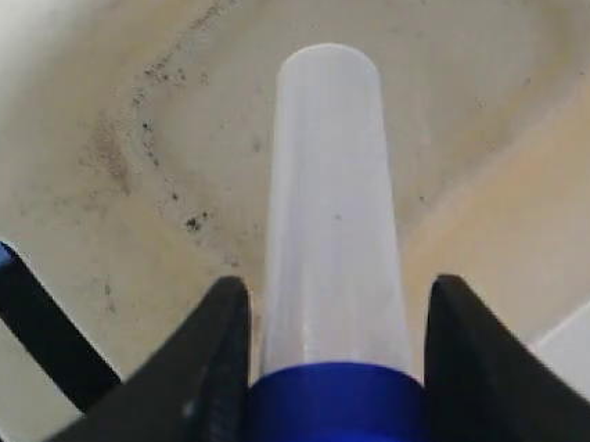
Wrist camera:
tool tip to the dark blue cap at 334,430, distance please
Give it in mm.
about 21 mm
